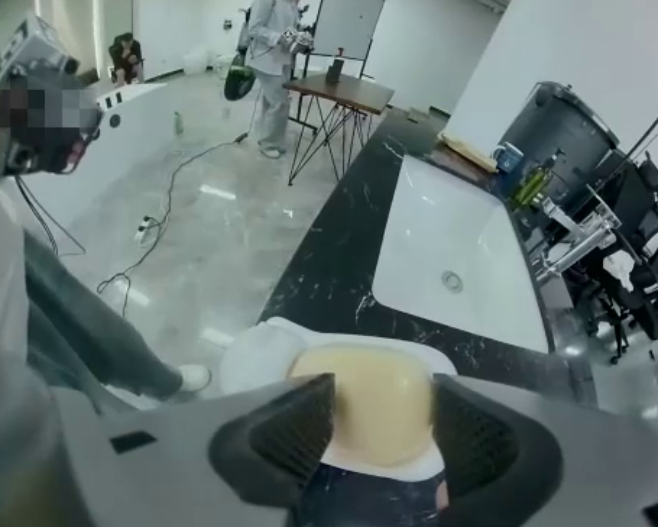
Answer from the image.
* **the folding table camera range (mm):** 1306
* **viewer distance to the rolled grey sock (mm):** rolled grey sock not visible
